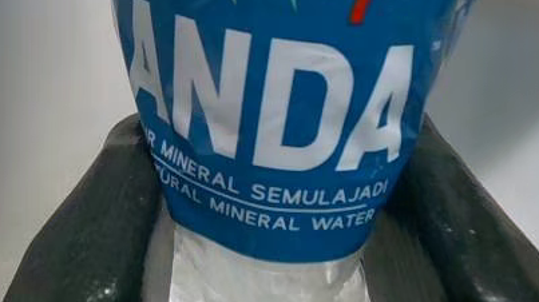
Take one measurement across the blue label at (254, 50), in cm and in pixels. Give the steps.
Actual size ≈ 3.9 cm
Opposite edges: (115, 13), (425, 96)
Apparent size = √((425 − 115)² + (96 − 13)²) = 321 px
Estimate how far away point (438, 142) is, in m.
0.07
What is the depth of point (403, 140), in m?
0.07
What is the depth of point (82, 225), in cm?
6.4
